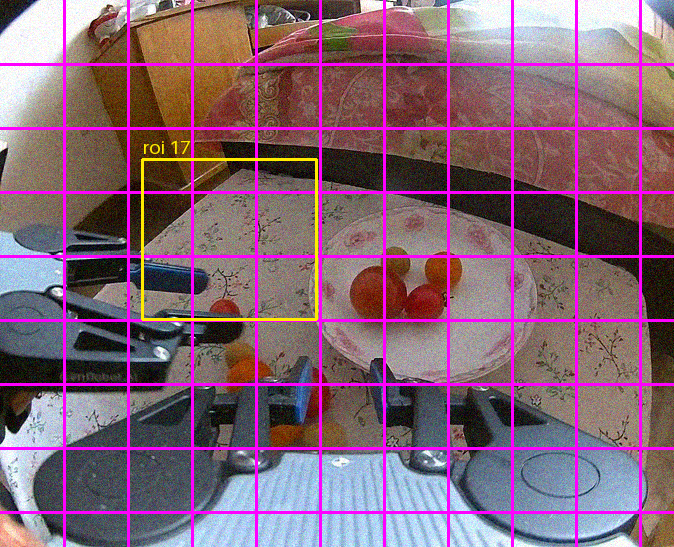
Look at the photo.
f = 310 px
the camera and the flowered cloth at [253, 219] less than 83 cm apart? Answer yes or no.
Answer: Yes
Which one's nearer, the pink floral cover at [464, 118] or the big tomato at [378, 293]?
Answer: big tomato
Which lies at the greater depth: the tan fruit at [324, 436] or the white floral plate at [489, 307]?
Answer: white floral plate
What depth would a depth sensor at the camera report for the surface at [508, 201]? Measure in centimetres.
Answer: 29.4
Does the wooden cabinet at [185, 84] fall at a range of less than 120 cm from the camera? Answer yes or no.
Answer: Yes
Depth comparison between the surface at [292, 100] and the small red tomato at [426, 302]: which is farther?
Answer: surface at [292, 100]
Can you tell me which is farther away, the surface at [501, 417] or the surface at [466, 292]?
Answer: surface at [466, 292]
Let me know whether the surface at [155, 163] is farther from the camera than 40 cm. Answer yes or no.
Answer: Yes
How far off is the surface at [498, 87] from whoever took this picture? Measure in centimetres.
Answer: 23.8
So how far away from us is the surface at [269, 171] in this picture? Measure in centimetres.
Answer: 45.9
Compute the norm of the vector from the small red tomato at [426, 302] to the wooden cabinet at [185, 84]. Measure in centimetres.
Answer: 83.1
